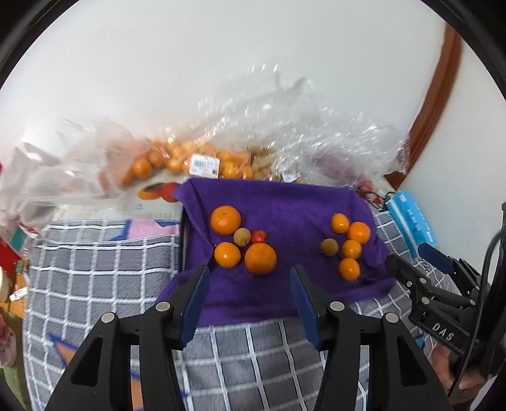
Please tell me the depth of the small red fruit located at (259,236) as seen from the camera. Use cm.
Around 26.2 cm
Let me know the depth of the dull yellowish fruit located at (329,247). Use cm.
Around 27.7 cm
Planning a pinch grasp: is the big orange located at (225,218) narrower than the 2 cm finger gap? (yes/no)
No
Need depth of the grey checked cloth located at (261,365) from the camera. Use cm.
Around 17.5 cm
